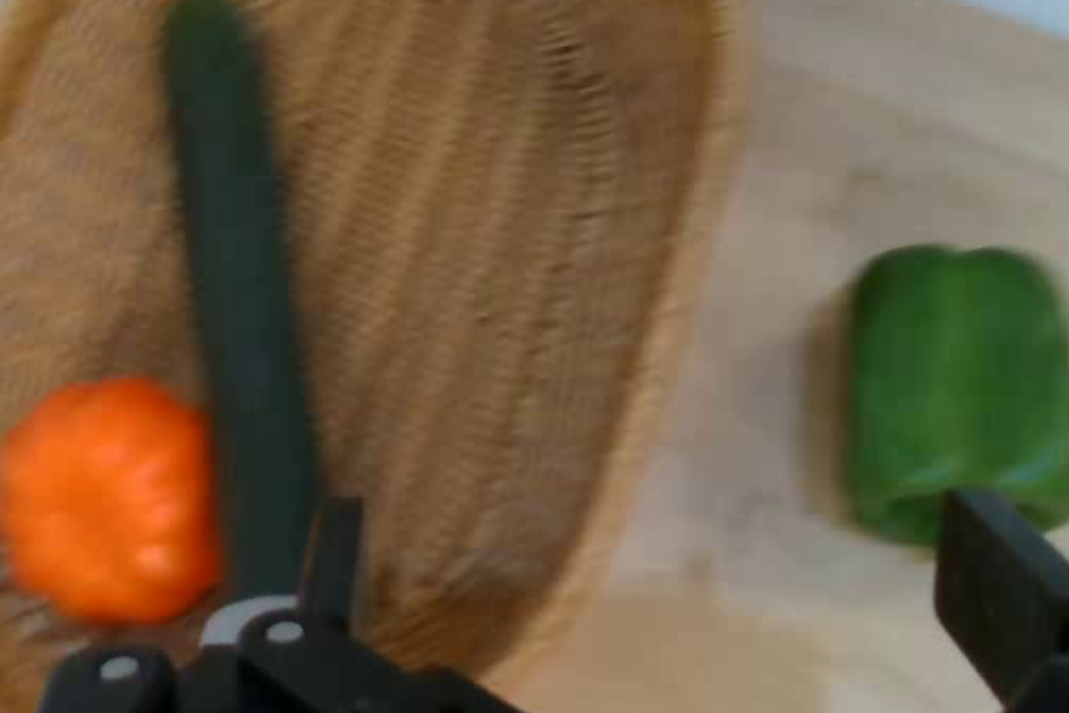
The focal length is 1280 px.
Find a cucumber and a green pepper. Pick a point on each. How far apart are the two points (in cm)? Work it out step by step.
Cucumber: pixel (216, 79), depth ≈ 46.9 cm
Green pepper: pixel (959, 333), depth ≈ 35.4 cm
Gap in the image plane ≈ 23.9 cm
Depth gap = 46.9 − 35.4 = 11.5 cm
Distance = √(gap in the image plane² + depth gap²) = √(23.9² + 11.5²) = 26.5 cm
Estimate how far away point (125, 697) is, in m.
0.115
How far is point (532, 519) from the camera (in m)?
0.418
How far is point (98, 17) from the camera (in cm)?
48.9
